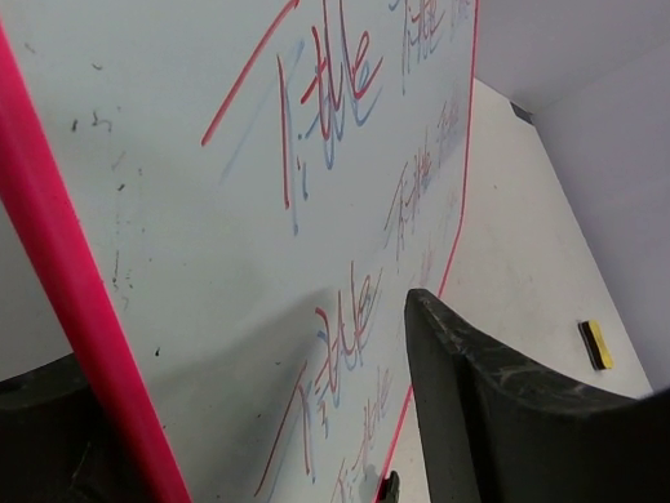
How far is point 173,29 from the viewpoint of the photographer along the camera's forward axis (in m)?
0.073

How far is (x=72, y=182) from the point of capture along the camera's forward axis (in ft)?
0.197

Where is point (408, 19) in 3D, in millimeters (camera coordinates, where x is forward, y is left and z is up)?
(201, -30, 93)

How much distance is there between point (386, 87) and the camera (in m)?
0.185

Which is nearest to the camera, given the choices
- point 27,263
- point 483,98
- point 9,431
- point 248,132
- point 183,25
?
point 9,431

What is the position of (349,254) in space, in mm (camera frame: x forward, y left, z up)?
(170, -5, -1)

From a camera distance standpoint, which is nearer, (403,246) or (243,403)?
(243,403)

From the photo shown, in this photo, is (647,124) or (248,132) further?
(647,124)

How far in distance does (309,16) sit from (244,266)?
60 millimetres

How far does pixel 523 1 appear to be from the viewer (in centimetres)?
71.2

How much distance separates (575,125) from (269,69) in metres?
1.108

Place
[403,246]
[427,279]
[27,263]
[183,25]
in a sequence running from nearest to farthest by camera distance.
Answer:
[183,25] → [27,263] → [403,246] → [427,279]

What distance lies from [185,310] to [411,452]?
31.3cm

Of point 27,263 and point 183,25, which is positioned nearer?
point 183,25

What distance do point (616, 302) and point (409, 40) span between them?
0.986 meters

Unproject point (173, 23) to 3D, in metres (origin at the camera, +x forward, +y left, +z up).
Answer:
(0.073, 0.024, 0.033)

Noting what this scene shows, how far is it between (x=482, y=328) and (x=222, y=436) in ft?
1.473

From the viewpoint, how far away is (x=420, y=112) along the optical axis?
0.804ft

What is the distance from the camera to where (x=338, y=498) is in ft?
0.660

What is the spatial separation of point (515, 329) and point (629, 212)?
0.588 metres

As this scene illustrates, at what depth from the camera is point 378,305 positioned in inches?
8.65

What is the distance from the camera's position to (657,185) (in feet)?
3.181

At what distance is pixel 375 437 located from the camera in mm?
252
